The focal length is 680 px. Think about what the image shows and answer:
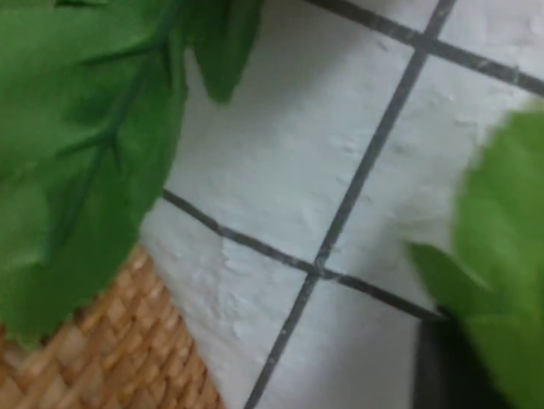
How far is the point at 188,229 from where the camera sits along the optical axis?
0.144 metres

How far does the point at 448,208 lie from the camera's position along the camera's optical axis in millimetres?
126

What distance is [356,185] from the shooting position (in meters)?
0.130

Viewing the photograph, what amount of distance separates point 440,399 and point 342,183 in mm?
50

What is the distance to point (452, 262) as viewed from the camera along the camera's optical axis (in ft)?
0.401

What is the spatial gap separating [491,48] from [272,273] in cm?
6.2

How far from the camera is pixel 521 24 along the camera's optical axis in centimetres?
11.1

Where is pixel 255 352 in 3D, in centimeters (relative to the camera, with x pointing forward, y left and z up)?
(15.2, 0.4, -3.3)

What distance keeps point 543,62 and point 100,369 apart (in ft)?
0.300

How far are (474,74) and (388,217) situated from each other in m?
0.031

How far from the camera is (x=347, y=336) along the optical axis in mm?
144

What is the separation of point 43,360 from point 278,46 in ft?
0.221

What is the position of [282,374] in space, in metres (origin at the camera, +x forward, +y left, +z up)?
(0.152, -0.002, -0.038)

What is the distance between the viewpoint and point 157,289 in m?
0.139

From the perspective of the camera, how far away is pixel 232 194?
13.8 cm

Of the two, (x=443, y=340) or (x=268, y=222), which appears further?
(x=268, y=222)

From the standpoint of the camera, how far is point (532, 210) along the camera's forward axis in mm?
108

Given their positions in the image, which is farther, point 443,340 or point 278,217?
point 278,217

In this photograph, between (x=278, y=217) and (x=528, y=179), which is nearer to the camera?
(x=528, y=179)

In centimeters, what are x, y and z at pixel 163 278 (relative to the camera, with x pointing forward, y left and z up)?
(15.1, 2.4, -1.6)
